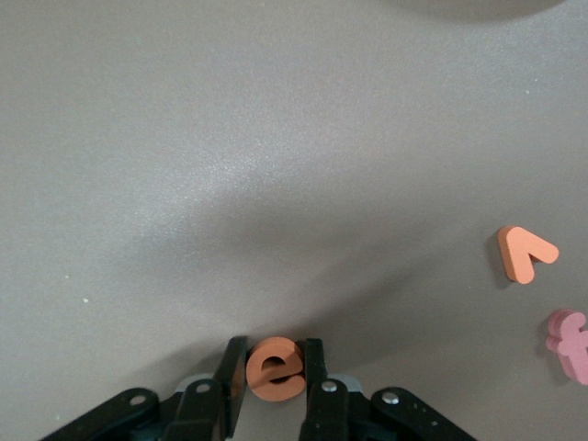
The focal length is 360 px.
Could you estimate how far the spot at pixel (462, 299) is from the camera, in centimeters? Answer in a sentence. It's roughly 16.3 centimetres from the lens.
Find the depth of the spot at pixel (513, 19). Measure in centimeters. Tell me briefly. About 16.0 centimetres.
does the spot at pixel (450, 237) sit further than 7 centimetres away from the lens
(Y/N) Y
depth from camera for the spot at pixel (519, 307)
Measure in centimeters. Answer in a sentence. The depth is 16.5 centimetres.
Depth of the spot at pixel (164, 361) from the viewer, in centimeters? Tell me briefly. Roughly 15.6 centimetres from the viewpoint.
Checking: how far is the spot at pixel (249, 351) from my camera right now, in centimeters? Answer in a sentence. That's 15.7 centimetres.
